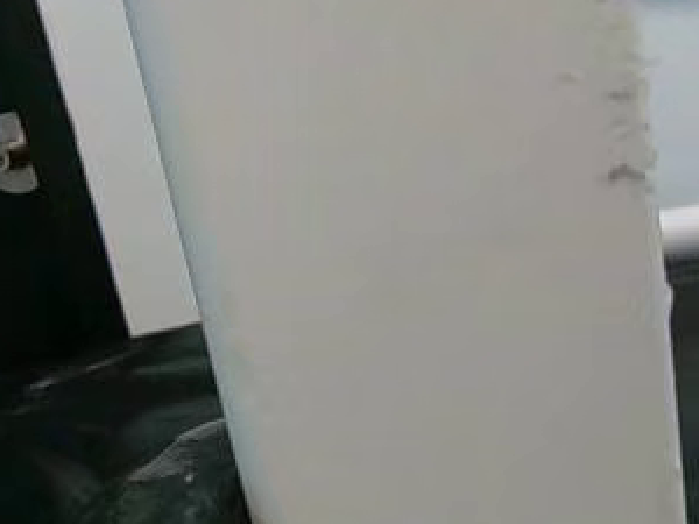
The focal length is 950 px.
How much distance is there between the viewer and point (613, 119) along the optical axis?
68 mm

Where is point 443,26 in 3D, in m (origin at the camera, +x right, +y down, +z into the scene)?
(0.007, -0.017, 0.069)

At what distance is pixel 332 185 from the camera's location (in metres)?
0.071

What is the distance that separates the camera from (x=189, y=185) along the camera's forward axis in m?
0.072

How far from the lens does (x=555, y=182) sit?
6.9 cm

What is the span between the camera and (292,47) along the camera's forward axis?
7.1 cm

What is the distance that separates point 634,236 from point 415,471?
25 millimetres

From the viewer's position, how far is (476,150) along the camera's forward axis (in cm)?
7.0

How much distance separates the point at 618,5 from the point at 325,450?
0.040 metres

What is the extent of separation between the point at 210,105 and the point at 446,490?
34mm

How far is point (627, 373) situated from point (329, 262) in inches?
0.98

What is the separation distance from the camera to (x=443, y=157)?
2.77 inches

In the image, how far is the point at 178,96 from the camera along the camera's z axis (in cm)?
7.1

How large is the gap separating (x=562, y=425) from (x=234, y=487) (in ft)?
0.089

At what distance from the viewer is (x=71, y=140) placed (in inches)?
28.01

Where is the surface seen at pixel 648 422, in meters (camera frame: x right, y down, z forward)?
(0.024, 0.013, 0.073)

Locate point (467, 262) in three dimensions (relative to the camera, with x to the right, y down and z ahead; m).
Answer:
(0.009, 0.000, 0.071)
